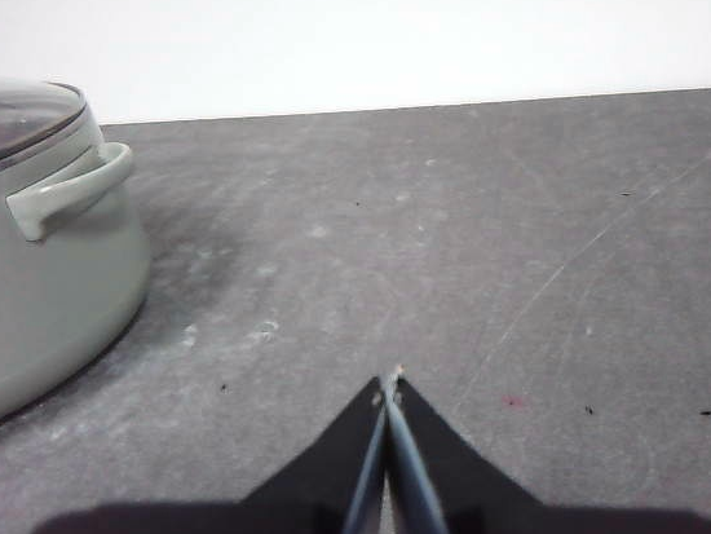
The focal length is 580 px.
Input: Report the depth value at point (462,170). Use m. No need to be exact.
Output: 0.55 m.
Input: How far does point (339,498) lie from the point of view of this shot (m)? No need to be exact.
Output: 0.08 m.
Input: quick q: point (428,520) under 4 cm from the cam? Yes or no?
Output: No.
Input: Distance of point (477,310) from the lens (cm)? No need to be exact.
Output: 36 cm.
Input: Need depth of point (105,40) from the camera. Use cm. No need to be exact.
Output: 78 cm.
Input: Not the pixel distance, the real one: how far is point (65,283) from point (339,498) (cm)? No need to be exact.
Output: 28 cm.
